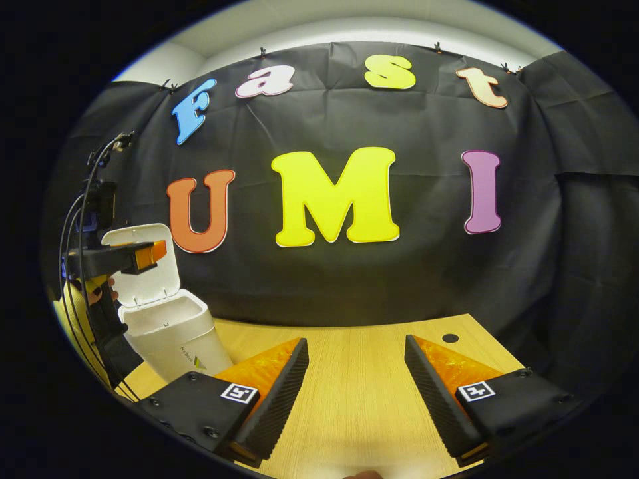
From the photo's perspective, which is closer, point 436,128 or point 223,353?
point 223,353

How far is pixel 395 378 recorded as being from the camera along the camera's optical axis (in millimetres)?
403

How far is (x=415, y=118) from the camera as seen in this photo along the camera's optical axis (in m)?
0.519

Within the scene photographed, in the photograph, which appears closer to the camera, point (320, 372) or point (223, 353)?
point (223, 353)

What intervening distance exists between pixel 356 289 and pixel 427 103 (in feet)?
2.443

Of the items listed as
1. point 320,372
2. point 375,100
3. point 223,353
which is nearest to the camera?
point 223,353

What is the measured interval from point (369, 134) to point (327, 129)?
5.11 inches

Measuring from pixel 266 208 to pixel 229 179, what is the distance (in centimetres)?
18.5

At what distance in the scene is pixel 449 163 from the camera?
1.674 feet

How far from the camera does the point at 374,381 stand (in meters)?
0.407

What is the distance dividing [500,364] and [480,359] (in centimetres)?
6.8

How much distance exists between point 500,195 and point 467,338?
21.32 inches

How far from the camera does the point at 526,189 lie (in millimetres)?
444

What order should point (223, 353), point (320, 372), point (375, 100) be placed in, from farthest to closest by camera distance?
point (375, 100) → point (320, 372) → point (223, 353)

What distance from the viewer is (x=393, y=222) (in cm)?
57.1

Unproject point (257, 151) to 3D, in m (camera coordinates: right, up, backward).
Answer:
(-0.212, 0.320, -0.619)

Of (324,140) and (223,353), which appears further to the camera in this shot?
(324,140)

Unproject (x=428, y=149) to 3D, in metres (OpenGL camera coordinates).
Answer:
(0.312, 0.313, -0.521)

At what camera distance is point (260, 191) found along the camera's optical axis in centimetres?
63.0

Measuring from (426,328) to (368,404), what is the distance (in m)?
0.383

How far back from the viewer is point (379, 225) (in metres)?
0.579

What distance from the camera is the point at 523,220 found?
0.468 metres

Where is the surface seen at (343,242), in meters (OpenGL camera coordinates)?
(0.067, -0.010, -0.606)
